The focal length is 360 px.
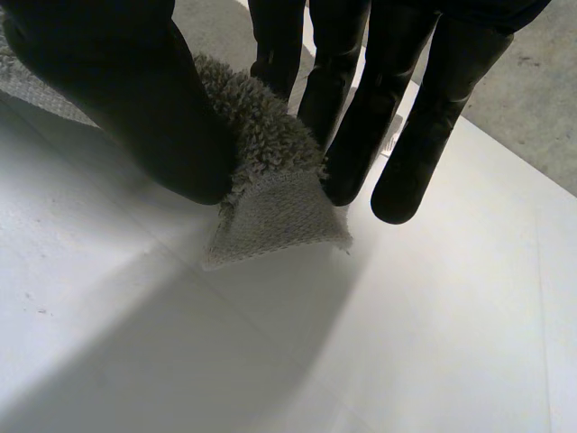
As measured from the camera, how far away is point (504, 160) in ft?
1.711

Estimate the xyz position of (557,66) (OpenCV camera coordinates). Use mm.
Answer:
(375, -203, 485)

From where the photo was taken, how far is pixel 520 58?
1.641 ft

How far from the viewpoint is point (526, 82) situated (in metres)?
0.510

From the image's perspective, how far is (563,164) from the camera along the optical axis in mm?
529

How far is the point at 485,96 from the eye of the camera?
542mm

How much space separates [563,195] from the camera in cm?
51.5

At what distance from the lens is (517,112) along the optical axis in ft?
1.738

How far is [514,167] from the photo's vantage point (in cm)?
51.9

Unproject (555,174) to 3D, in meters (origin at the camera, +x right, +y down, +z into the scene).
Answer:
(0.415, -0.060, 0.540)

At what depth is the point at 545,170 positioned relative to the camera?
544 millimetres
